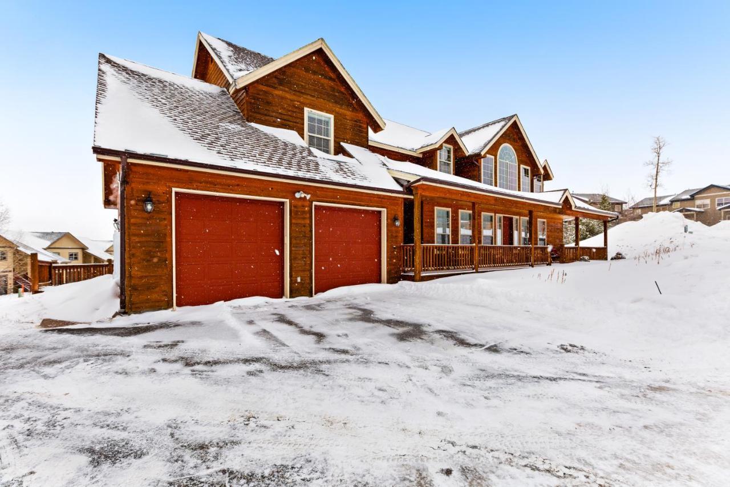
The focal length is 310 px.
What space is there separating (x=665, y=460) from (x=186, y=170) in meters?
8.51

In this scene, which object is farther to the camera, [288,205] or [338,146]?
[338,146]

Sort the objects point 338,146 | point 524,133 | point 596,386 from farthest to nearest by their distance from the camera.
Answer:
point 524,133
point 338,146
point 596,386

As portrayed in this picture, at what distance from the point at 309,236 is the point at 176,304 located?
3.66 m

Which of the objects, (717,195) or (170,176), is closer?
(170,176)

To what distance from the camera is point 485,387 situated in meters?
3.23

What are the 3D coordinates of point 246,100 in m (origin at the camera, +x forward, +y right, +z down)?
(10.30, -3.93, -4.73)

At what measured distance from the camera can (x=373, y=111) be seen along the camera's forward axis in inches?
503

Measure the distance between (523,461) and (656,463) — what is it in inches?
34.3

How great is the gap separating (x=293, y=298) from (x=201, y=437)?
644 centimetres

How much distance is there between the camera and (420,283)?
989cm

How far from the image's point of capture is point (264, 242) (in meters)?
8.41

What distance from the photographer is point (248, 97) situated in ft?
33.7

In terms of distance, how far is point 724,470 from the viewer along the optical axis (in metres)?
1.99

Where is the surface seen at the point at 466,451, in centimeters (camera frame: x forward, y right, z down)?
(215, 70, 144)

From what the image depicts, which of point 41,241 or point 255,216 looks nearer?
point 255,216

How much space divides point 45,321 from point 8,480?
6.02 meters

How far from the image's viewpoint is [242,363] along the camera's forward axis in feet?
12.4

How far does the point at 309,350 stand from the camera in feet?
14.3

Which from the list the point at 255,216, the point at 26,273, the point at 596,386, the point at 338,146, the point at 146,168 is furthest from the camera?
the point at 26,273

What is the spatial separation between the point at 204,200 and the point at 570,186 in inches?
3648

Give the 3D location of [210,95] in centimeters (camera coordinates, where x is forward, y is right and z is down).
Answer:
(1093, -543, -518)

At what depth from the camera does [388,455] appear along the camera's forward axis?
210 centimetres
